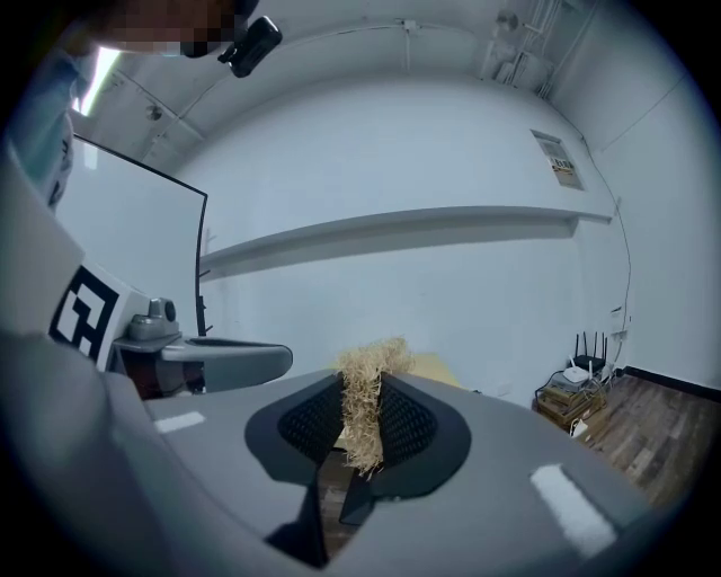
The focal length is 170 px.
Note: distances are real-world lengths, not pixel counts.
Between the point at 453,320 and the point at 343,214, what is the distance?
79.3cm

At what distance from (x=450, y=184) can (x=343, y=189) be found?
0.554 meters

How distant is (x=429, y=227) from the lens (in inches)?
34.77

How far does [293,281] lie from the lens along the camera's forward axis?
3.237 feet

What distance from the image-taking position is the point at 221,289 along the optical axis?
1085 millimetres

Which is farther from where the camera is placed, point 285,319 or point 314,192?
point 285,319

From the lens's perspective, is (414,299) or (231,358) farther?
(414,299)

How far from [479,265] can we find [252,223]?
1336 millimetres

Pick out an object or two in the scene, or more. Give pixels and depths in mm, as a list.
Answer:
- straw-coloured scrubber (363,411): 89 mm

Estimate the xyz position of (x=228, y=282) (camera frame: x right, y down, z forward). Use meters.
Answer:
(-0.991, -0.022, 1.076)

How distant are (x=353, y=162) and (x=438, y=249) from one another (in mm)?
673

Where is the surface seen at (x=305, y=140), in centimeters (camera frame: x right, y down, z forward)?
(-36.7, -95.1, 88.8)

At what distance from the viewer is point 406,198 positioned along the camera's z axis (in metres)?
0.768

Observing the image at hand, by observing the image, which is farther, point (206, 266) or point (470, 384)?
point (206, 266)

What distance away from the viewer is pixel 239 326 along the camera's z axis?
1.037 meters

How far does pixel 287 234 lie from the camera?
90.5 cm

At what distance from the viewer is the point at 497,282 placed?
803 millimetres

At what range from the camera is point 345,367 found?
0.097 metres
